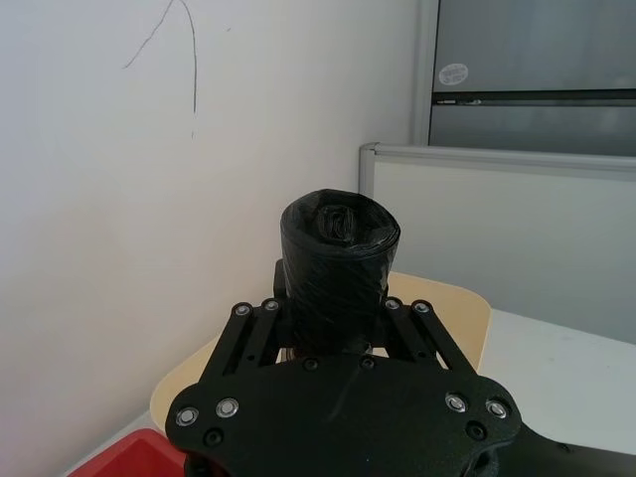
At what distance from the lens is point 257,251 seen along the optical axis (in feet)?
1.871

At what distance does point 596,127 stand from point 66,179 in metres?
1.054

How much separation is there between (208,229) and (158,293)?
0.096 m

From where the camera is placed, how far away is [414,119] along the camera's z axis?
1.101m

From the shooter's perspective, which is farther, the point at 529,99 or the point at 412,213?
the point at 529,99

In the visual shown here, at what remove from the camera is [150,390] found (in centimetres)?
44.5

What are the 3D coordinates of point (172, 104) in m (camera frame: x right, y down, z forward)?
(-0.145, -0.136, 0.391)

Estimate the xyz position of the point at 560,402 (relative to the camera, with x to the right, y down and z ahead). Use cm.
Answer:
(30.2, 20.2, 48.0)

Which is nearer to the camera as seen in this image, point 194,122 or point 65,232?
point 65,232

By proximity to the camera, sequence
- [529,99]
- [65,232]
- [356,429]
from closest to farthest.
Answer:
[356,429] → [65,232] → [529,99]

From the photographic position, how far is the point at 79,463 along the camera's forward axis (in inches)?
14.69

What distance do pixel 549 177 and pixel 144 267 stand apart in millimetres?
641

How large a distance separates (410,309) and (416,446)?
0.210 ft

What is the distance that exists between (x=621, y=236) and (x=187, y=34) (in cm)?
70.6

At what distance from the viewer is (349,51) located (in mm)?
683

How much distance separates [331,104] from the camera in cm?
66.0

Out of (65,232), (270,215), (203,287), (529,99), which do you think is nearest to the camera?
(65,232)

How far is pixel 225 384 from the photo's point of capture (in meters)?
0.121

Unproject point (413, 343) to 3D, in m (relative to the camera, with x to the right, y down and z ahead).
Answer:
(0.035, 0.038, 0.142)

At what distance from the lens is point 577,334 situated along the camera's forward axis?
2.067ft

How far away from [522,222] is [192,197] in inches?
22.55

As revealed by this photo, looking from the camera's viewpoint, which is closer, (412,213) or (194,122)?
(194,122)

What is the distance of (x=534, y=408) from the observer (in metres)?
0.471
